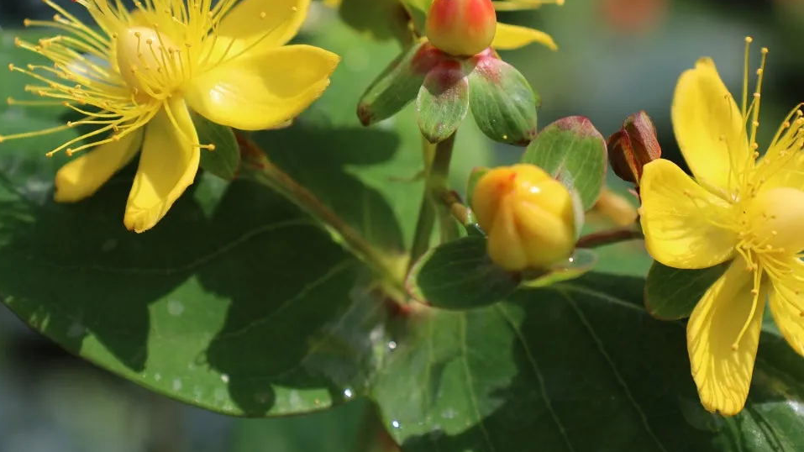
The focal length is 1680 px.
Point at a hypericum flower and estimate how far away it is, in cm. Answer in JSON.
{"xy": [170, 67], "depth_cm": 15.9}
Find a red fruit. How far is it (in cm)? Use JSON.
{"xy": [462, 17], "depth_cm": 14.9}
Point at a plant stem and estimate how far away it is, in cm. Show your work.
Position in the image: (323, 217)
Edges: (238, 140), (407, 294)
Apparent span = √((407 - 238)² + (294 - 140)²) = 229 px
True span ≈ 2.2 cm
Distance = focal length × true span / apparent span = 1680 × 2.2 / 229 = 16.1 cm
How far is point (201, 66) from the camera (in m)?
0.161
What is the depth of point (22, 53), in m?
0.172
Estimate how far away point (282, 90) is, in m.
0.156
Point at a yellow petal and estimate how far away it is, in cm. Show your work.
Position in the image: (726, 339)
Edges: (717, 412), (735, 259)
Apparent span = √((735 - 717)² + (412 - 259)²) = 154 px
True span ≈ 1.4 cm
Distance = focal length × true span / apparent span = 1680 × 1.4 / 154 = 15.3 cm
